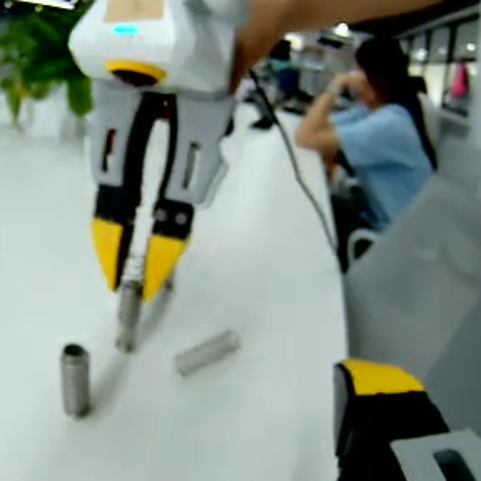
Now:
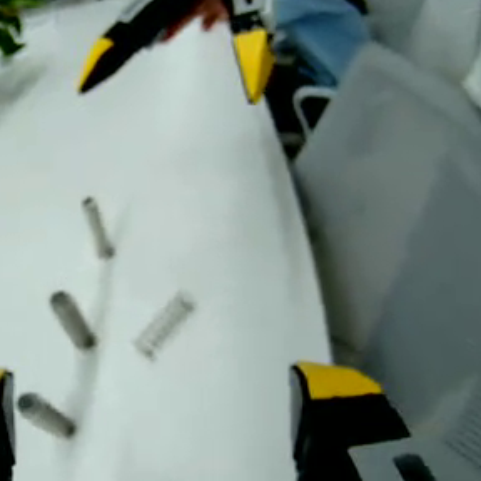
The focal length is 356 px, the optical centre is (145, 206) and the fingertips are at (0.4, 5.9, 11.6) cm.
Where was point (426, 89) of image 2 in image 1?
[476, 215]
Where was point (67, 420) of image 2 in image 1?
[88, 401]
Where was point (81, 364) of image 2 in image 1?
[116, 363]
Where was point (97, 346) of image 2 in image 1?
[134, 355]
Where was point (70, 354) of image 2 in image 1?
[110, 350]
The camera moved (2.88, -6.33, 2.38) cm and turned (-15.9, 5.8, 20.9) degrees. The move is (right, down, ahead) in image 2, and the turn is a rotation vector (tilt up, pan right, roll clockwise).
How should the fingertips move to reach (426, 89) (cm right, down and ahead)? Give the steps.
Same point in image 1: (476, 215)
Lens distortion: too large to triangulate
Depth by eye ≈ 19.6 cm
Right of the camera ≈ 21.3 cm
Down from the camera ≈ -8.9 cm
From the fingertips = (right, down, depth) - fingertips = (21.3, -8.9, 19.6) - (0.4, 5.9, 11.6) = (20.9, -14.8, 8.0) cm
Would closing now pinch that exact spot? no
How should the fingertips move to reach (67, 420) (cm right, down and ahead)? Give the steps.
Same point in image 1: (88, 401)
Lens distortion: too large to triangulate
Depth by eye ≈ 19.1 cm
Right of the camera ≈ -4.9 cm
Down from the camera ≈ 13.4 cm
From the fingertips = (right, down, depth) - fingertips = (-4.9, 13.4, 19.1) - (0.4, 5.9, 11.6) = (-5.3, 7.5, 7.5) cm
Would closing now pinch that exact spot? no
